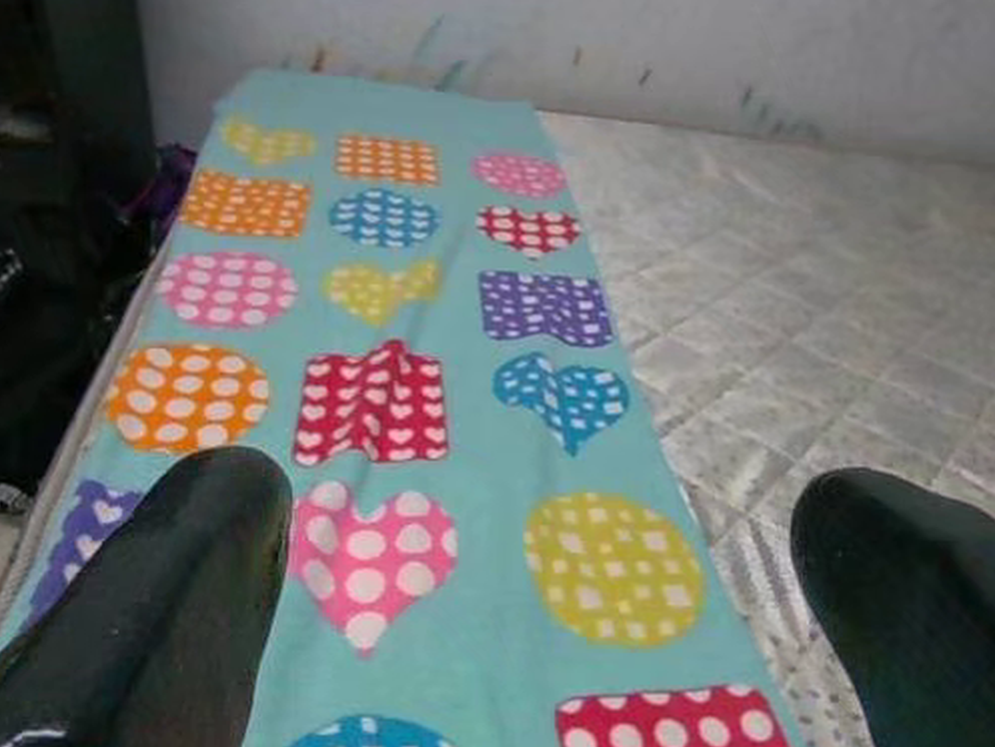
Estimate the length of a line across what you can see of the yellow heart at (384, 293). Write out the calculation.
True span ~ 10.9 cm
Edge pixels: (329, 298), (439, 289)
Span in pixels = sqrt((439 - 329)**2 + (298 - 289)**2) = 110 px
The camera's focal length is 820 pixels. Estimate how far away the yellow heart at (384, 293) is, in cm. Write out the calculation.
Depth = focal length * true span / span in pixels = 820 * 10.9 / 110 = 81.3 cm
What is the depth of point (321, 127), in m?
1.07
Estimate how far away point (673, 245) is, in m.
0.99
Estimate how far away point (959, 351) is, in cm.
89.0
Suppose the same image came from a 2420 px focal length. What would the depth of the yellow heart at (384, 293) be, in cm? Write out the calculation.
Depth = focal length * true span / span in pixels = 2420 * 10.9 / 110 = 239.8 cm
